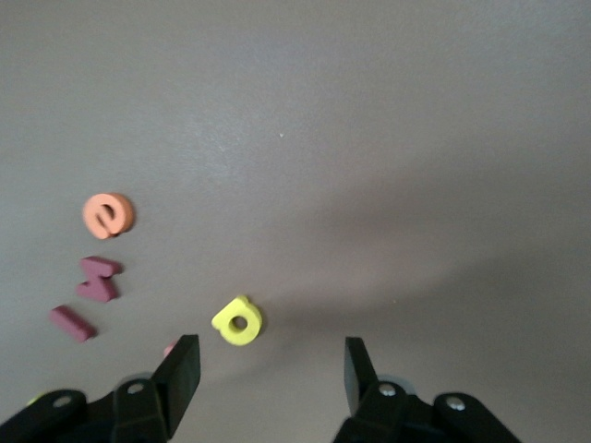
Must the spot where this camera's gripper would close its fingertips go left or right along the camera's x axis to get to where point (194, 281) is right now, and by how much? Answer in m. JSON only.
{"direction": "left", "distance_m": 0.052}

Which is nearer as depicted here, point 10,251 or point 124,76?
point 124,76

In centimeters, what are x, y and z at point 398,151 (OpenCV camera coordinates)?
(5.4, -3.9, 19.3)

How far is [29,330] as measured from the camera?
0.762ft

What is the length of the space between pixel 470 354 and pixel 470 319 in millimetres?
21

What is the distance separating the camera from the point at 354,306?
207mm

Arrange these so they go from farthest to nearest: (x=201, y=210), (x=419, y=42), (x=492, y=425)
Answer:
1. (x=201, y=210)
2. (x=419, y=42)
3. (x=492, y=425)

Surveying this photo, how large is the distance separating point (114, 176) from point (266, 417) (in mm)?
175

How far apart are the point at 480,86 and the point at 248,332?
0.18 meters

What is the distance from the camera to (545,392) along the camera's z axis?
201 mm

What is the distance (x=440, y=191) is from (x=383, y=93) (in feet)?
0.20

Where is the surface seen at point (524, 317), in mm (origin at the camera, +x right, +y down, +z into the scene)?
(126, 52, 197)

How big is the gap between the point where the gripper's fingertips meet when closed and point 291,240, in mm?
66

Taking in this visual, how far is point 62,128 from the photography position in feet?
0.70

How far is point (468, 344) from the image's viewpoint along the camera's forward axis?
20.3 centimetres

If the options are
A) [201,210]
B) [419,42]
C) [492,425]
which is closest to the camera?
[492,425]

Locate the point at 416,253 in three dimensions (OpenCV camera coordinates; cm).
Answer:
(6.6, 1.7, 19.9)

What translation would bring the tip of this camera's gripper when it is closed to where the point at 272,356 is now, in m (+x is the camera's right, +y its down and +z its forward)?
(-0.004, 0.022, 0.053)

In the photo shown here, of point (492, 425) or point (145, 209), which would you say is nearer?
point (492, 425)

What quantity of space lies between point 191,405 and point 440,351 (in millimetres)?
158

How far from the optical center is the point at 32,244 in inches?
8.82

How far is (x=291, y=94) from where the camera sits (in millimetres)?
196

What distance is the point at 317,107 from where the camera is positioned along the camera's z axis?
19.5 centimetres

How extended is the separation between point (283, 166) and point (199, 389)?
14.9 centimetres

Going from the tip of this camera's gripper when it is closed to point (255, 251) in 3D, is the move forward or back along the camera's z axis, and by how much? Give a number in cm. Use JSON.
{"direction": "forward", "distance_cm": 4.6}

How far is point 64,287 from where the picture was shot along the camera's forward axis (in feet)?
0.74
